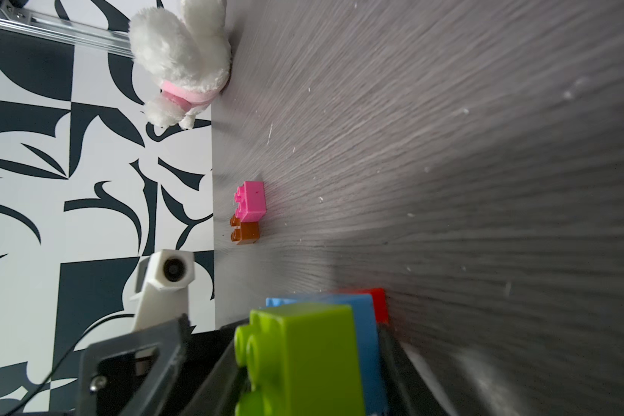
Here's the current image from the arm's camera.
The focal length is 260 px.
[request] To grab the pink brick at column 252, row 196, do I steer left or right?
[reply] left
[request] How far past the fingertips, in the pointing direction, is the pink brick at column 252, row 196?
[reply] 15.7 centimetres
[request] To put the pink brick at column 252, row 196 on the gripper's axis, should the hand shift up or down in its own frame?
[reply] down
